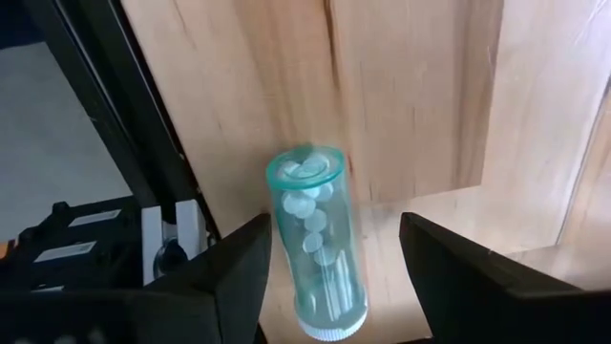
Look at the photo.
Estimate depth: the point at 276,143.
About 9.3 centimeters.
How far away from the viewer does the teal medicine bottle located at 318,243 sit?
About 9.5 centimeters.
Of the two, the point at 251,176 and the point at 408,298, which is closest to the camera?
The point at 251,176, I think.
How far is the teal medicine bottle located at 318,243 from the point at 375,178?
2.8 centimeters or so.
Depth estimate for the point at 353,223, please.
That's 11.0 centimeters.
